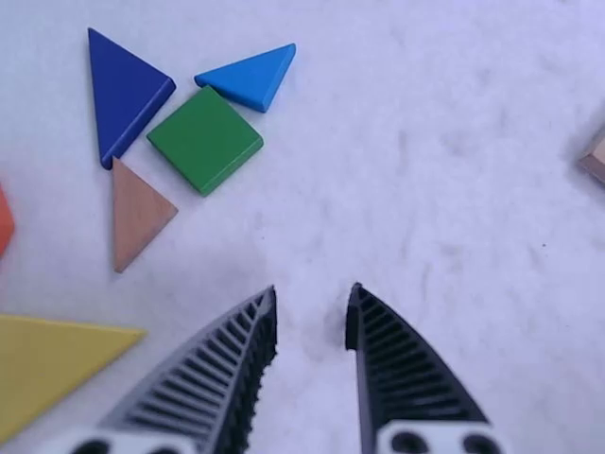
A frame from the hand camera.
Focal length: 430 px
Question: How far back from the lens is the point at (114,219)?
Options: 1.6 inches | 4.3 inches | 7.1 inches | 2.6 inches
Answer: 7.1 inches

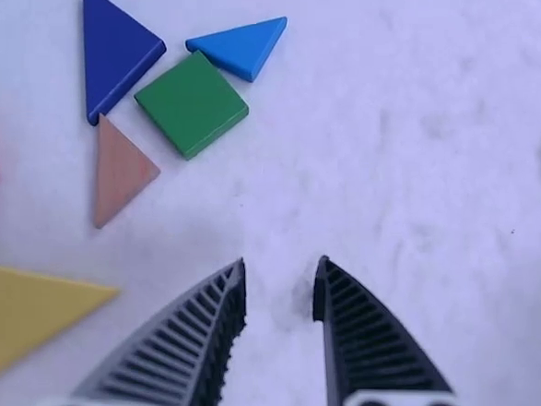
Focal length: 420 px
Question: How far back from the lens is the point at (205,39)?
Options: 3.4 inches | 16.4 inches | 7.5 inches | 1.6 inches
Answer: 7.5 inches

